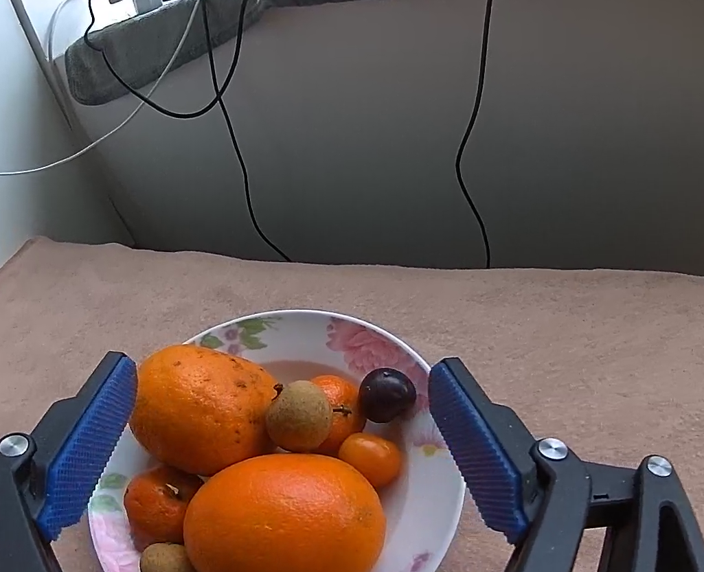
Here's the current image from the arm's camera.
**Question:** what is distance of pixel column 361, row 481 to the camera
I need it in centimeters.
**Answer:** 14.2 centimeters

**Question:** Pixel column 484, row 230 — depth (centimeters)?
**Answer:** 39.7 centimeters

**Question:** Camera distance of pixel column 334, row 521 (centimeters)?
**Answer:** 12.3 centimeters

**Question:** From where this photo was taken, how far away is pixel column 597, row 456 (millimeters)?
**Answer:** 169 millimeters

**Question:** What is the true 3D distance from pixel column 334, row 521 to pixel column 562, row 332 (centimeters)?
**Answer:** 16.7 centimeters

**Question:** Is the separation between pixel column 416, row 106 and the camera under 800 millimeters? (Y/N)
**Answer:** Y

